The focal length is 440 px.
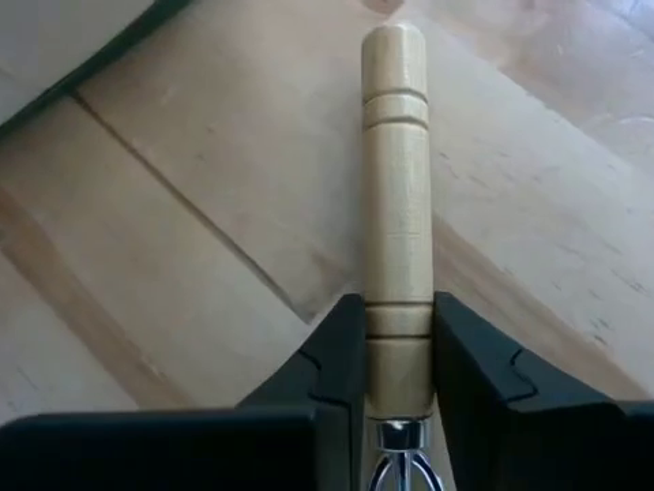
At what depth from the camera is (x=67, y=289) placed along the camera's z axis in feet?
0.407

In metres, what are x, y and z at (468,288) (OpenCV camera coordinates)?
(0.036, 0.011, 0.110)

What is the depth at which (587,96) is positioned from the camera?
0.115 metres

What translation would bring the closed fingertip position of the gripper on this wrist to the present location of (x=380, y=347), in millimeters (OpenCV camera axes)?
(-7, 4, -11)

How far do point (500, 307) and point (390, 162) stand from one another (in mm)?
45

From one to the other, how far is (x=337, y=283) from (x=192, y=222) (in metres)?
0.043

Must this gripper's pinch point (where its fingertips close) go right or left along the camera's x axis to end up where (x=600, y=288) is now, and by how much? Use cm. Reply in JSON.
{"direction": "right", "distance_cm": 4.9}

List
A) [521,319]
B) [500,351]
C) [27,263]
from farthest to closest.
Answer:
[27,263], [521,319], [500,351]

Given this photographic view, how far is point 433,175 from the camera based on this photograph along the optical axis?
0.383 feet

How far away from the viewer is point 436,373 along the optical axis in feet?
0.322

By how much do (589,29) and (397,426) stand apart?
119 millimetres

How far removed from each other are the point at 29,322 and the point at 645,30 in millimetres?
187

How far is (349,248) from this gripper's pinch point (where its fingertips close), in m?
0.023

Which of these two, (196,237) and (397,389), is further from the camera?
(196,237)

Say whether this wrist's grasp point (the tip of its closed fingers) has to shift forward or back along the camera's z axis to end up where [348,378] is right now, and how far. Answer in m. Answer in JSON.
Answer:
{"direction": "back", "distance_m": 0.040}

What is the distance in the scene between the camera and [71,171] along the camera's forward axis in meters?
0.131

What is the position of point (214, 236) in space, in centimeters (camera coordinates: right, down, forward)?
(-3.0, -0.2, 12.2)

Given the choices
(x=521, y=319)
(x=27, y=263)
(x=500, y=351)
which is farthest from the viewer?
(x=27, y=263)

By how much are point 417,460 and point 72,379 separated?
3.52 inches

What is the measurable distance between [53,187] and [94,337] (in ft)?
0.146

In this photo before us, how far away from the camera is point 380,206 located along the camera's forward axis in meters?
0.102

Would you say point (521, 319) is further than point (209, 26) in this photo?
No

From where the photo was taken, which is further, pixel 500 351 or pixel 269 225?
pixel 269 225

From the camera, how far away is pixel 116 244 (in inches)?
4.91

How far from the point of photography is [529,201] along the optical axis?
112mm

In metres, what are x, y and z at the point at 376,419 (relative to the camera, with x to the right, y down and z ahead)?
(0.011, 0.038, 0.096)

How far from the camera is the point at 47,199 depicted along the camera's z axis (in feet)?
0.427
